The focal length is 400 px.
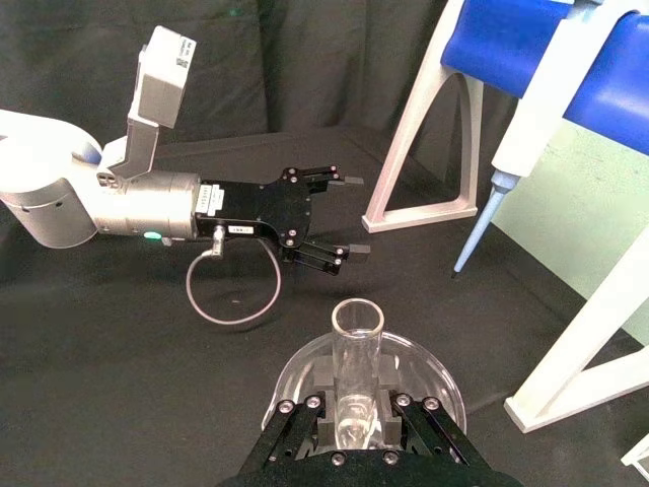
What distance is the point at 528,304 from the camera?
1.406 ft

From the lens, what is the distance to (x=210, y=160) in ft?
2.20

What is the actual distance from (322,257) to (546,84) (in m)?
0.20

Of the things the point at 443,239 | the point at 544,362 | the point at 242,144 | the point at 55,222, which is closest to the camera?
the point at 544,362

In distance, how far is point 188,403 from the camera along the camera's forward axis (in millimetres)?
322

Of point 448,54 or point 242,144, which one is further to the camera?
point 242,144

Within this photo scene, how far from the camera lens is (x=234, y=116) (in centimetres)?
71.3

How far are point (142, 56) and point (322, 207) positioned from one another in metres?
0.36

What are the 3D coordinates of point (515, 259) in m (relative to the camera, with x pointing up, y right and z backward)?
(-0.018, 0.235, -0.487)

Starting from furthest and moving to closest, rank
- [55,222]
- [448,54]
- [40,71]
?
1. [40,71]
2. [448,54]
3. [55,222]

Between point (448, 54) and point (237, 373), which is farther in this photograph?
point (448, 54)

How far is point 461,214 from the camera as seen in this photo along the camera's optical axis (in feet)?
1.82

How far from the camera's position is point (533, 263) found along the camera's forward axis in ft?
1.58

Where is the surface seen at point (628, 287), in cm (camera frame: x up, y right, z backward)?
(-2.6, 18.4, -23.9)

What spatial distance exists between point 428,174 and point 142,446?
0.54 meters

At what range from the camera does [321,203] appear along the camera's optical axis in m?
0.57

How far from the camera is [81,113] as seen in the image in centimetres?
63.3

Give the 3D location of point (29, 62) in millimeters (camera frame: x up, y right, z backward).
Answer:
(261, -421, -567)

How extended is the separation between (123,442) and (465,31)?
1.518 ft

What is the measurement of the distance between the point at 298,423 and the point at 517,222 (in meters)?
0.88

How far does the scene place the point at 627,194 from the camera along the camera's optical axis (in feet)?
2.12

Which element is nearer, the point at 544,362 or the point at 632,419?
the point at 544,362

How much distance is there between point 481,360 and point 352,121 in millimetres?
564
